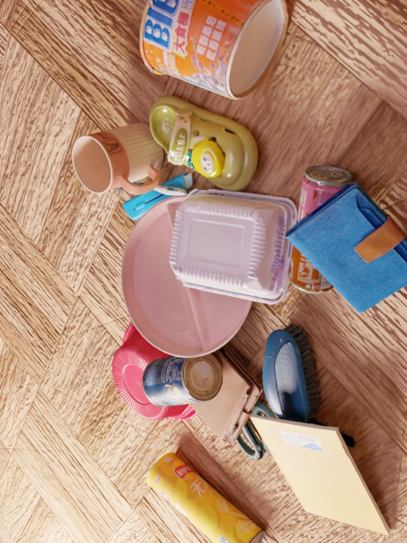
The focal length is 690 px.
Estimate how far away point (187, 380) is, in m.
0.993
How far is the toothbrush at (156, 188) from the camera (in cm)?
102.2
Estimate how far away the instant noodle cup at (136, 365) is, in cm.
116.0
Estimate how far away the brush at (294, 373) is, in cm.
93.7
